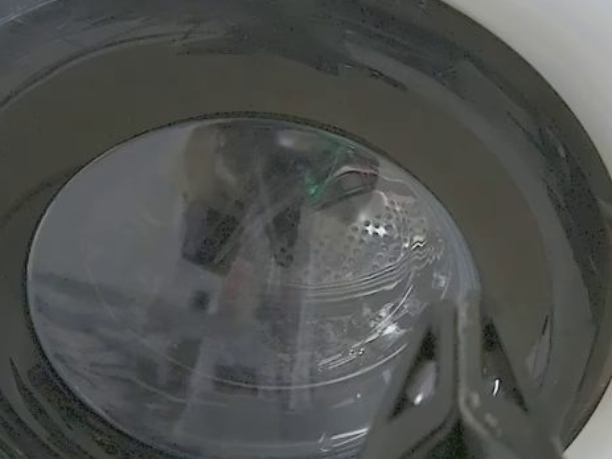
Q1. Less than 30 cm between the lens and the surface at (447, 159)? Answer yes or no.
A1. No

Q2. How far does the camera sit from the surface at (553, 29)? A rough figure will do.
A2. About 35 cm

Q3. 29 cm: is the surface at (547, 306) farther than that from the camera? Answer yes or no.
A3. Yes

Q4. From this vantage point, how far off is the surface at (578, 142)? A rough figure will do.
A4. About 34 cm

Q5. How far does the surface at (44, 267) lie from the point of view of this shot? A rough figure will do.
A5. About 44 cm

